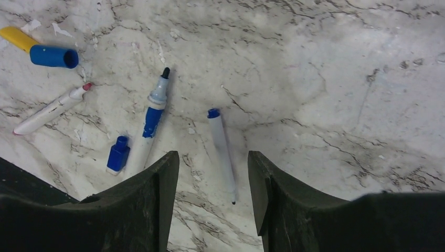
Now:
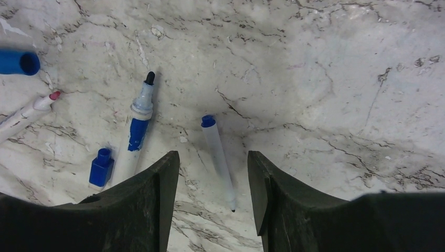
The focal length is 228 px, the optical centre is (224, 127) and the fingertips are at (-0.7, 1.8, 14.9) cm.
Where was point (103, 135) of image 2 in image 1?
[122, 124]
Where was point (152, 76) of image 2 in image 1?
[168, 71]
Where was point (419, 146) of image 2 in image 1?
[411, 146]
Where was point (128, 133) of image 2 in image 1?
[144, 120]
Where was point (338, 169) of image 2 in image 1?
[333, 166]
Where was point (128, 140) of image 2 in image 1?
[143, 127]
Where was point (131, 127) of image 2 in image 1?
[147, 115]
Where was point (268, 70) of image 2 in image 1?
[267, 69]
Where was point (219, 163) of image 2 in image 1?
[222, 155]
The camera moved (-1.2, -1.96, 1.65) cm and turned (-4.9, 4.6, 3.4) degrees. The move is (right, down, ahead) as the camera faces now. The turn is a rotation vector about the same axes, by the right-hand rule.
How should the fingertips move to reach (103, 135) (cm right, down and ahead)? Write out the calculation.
Same point in image 1: (122, 124)
Lens distortion: small
With the camera's turn undone = (122, 124) rotated by (4.9, -4.6, -3.4) degrees = (98, 111)
Disparity in y = 111 - 135 = -24 px
Pixels from centre = 111 - 127 = -16 px
Depth = (focal length × move down - pixels from centre × move ahead) / disparity = (228 × (-1.96) - (-16) × 1.65) / (-24) = (-446.88 - (-26.4)) / (-24) = -420.48 / (-24) = 17.5 cm
Right of the camera = (x - centre x) × depth / focal length = (103 - 224) × 17.5 / 228 = -9.3 cm
Down from the camera = (y - centre y) × depth / focal length = (135 - 127) × 17.5 / 228 = 0.6 cm
From the fingertips = (right, down, depth) - fingertips = (-9.3, 0.6, 17.5) - (-0.7, 1.8, 14.9) = (-8.6, -1.2, 2.6) cm
Between the fingers? no
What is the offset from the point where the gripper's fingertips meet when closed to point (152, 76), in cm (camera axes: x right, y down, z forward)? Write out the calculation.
Same point in image 1: (168, 71)
Lens distortion: small
With the camera's turn undone = (168, 71) rotated by (4.9, -4.6, -3.4) degrees = (142, 52)
Disparity in y = 52 - 76 = -24 px
Pixels from centre = 52 - 127 = -75 px
Depth = (focal length × move down - pixels from centre × move ahead) / disparity = (228 × (-1.96) - (-75) × 1.65) / (-24) = (-446.88 - (-123.75)) / (-24) = -323.13 / (-24) = 13.5 cm
Right of the camera = (x - centre x) × depth / focal length = (152 - 224) × 13.5 / 228 = -4.3 cm
Down from the camera = (y - centre y) × depth / focal length = (76 - 127) × 13.5 / 228 = -3.0 cm
From the fingertips = (right, down, depth) - fingertips = (-4.3, -3.0, 13.5) - (-0.7, 1.8, 14.9) = (-3.6, -4.8, -1.4) cm
Between the fingers? no
